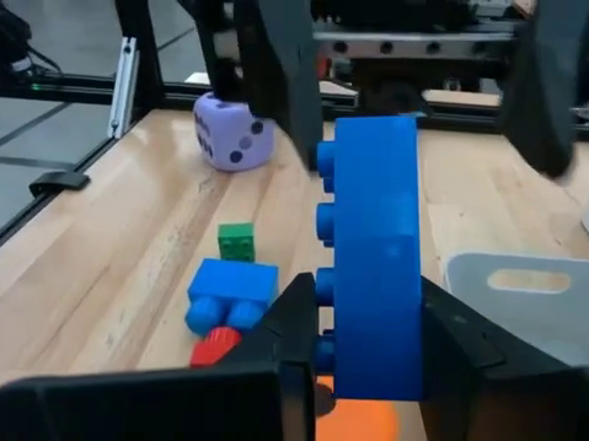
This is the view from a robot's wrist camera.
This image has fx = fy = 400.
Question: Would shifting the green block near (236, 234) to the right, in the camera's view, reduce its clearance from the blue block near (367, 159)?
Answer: yes

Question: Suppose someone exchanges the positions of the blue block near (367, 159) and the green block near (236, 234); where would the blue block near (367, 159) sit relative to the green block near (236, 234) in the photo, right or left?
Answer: left

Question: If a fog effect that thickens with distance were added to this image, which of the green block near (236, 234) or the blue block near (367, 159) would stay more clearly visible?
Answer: the blue block

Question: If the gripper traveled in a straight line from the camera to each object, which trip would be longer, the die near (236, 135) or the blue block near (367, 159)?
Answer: the die

